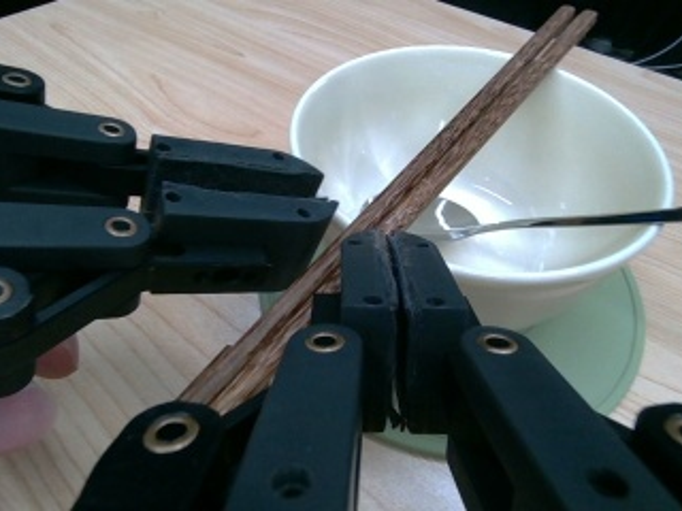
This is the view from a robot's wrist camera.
The spot at 325,105 sits 6.8 inches from the camera.
Comparing the spot at 371,365 with the spot at 431,50, the nearer to the camera is the spot at 371,365.
The distance from the spot at 427,294 to the spot at 18,335 is 2.4 inches.
